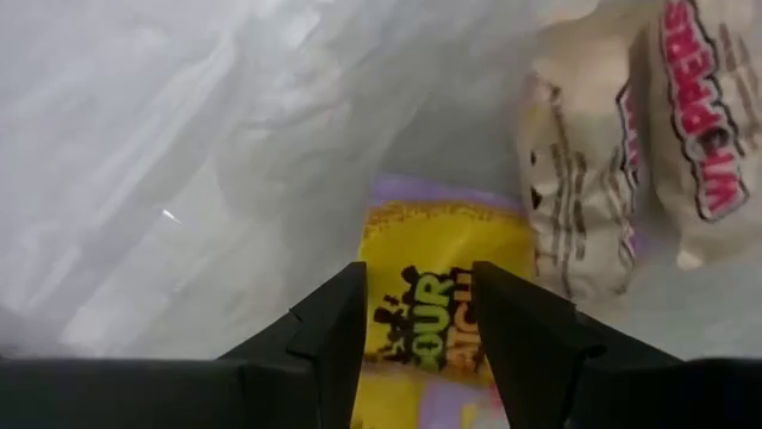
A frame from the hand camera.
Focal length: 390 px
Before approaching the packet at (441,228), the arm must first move 0.4 centimetres right and 1.9 centimetres up.
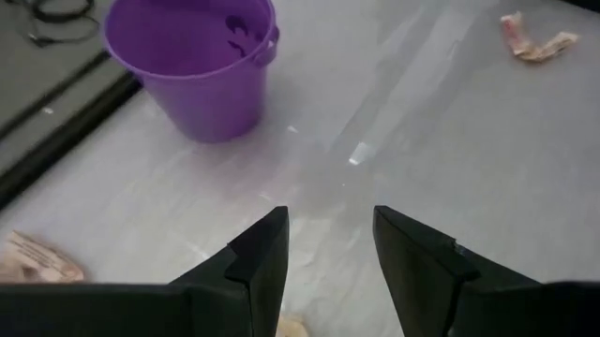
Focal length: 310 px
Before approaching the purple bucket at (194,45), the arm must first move 13.6 centimetres left and 7.3 centimetres up.
